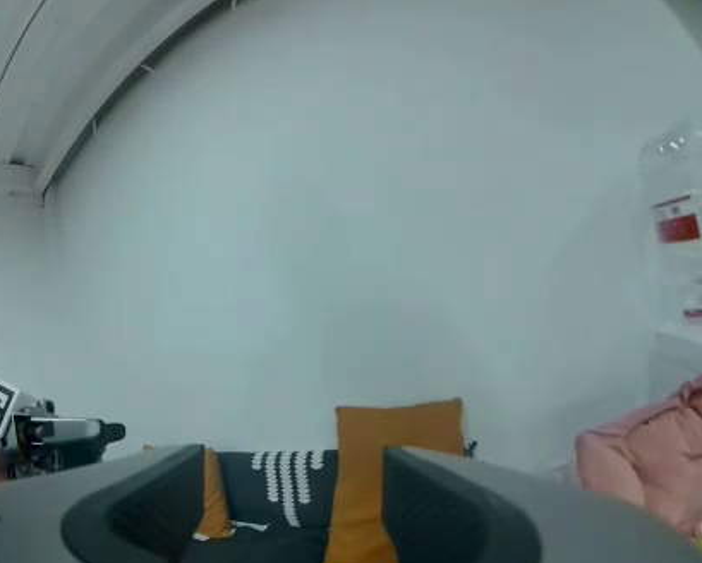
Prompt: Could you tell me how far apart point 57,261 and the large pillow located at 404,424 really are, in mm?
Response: 2464mm

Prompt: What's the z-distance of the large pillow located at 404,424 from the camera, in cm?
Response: 67.2cm

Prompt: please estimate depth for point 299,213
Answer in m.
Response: 0.841m

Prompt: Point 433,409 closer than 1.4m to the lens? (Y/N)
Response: Y

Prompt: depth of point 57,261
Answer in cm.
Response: 119.1cm

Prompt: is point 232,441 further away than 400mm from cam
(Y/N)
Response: Y

